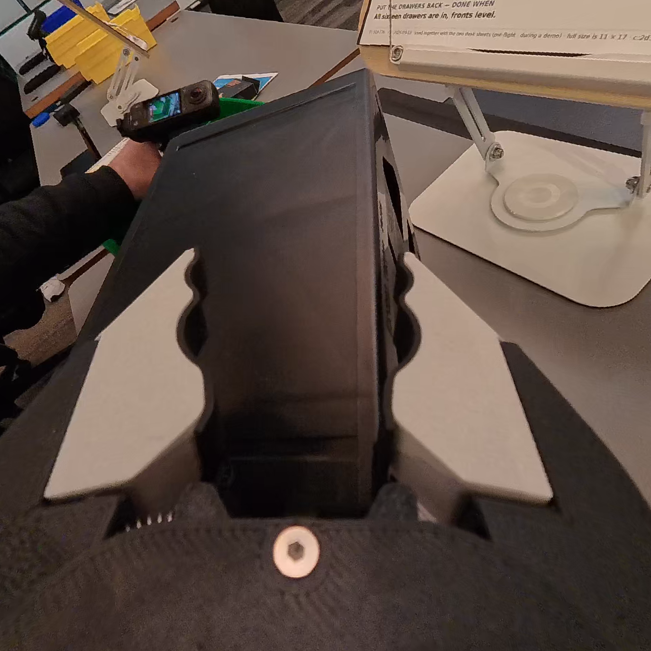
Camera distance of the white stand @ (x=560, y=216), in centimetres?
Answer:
36.5
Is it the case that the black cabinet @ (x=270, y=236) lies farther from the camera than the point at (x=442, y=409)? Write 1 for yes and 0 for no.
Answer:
1
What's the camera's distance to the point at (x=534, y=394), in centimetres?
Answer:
8.2
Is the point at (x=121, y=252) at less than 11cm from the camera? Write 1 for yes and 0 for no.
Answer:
0
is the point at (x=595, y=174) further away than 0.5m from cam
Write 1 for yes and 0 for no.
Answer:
0
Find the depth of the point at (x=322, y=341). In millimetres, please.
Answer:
138
